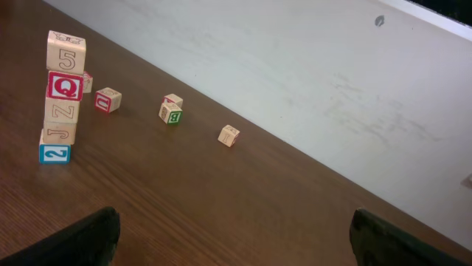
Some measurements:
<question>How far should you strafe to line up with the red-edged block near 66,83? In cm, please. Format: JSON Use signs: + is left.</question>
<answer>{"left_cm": 17.4}</answer>
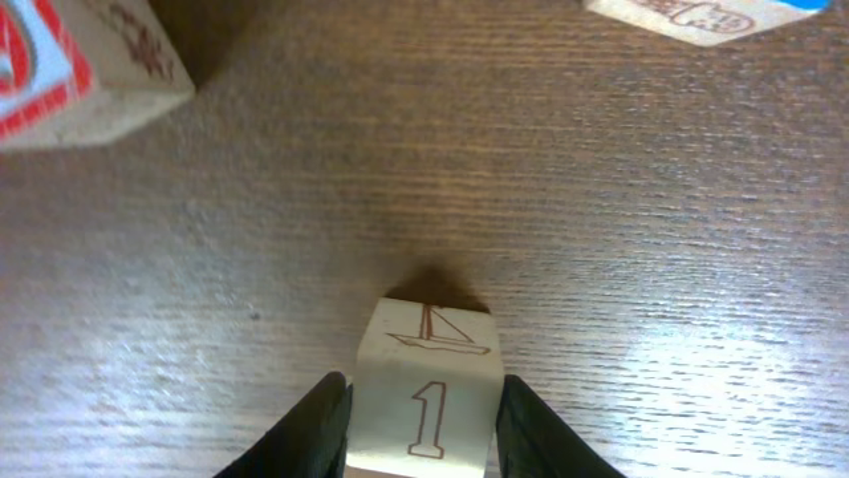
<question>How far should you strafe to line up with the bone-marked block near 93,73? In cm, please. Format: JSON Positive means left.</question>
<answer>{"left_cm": 5.8}</answer>
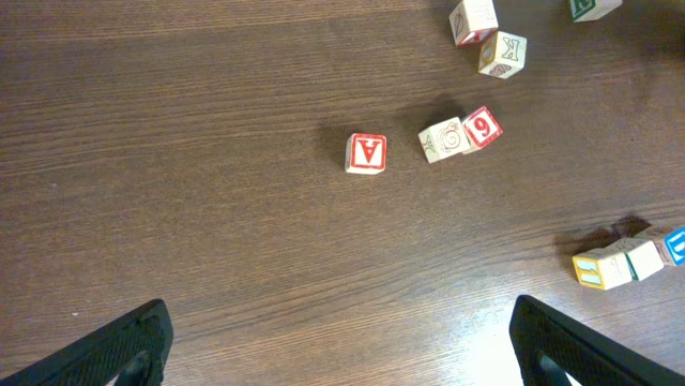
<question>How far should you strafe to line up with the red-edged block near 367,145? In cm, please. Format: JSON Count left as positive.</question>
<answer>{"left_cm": -2.1}</answer>
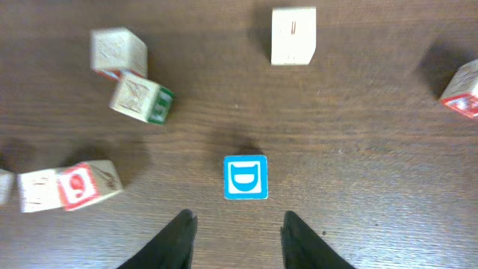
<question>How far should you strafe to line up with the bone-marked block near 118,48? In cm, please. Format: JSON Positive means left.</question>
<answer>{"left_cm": 9.3}</answer>
